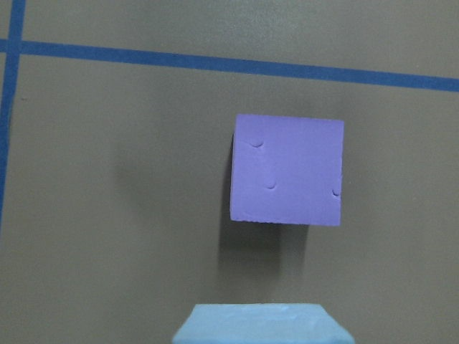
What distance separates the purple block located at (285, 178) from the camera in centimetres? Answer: 18 centimetres
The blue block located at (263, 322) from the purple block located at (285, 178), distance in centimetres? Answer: 8 centimetres
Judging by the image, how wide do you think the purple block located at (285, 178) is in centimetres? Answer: 6 centimetres
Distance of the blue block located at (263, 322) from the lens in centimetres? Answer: 13 centimetres
